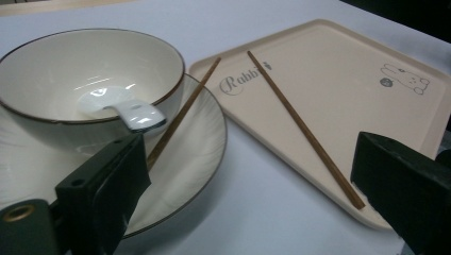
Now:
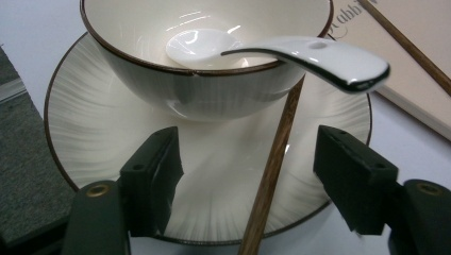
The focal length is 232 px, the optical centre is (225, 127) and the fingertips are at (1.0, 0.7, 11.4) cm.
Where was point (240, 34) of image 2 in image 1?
[136, 90]
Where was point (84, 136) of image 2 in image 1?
out of view
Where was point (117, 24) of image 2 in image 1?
[21, 90]
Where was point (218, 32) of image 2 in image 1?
[121, 88]
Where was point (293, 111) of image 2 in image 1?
[159, 149]
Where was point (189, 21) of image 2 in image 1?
[97, 82]
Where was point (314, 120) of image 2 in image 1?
[193, 158]
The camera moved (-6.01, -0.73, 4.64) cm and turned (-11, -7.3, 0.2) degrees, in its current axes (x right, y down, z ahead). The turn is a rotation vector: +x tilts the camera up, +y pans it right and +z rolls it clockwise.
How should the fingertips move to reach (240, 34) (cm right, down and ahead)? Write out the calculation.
Match in image 1: (136, 90)
Lens distortion: small
Corrected for the turn = (136, 90) rotated by (11, 7.3, -0.2) degrees = (165, 45)
Parallax in x = 165 - 240 = -75 px
Pixels from centre = 165 - 225 = -60 px
Depth = (focal length * move right - pixels from centre * move ahead) / parallax = (232 * (-6.01) - (-60) * 4.64) / (-75) = (-1394.32 - (-278.4)) / (-75) = -1115.92 / (-75) = 14.9 cm
Right of the camera = (x - centre x) * depth / focal length = (240 - 225) * 14.9 / 232 = 1.0 cm
Down from the camera = (y - centre y) * depth / focal length = (34 - 127) * 14.9 / 232 = -6.0 cm
From the fingertips = (right, down, depth) - fingertips = (1.0, -6.0, 14.9) - (1.0, 0.7, 11.4) = (0.0, -6.7, 3.5) cm
Would the fingertips close on that exact spot? no
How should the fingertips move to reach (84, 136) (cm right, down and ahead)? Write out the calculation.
Match in image 1: out of view, so can't triangulate
Depth by eye: about 12.7 cm
Right of the camera = (x - centre x) * depth / focal length = (84 - 225) * 12.7 / 232 = -7.7 cm
Down from the camera = (y - centre y) * depth / focal length = (136 - 127) * 12.7 / 232 = 0.5 cm
From the fingertips = (right, down, depth) - fingertips = (-7.7, 0.5, 12.7) - (1.0, 0.7, 11.4) = (-8.7, -0.2, 1.3) cm
Would the fingertips close on that exact spot? no
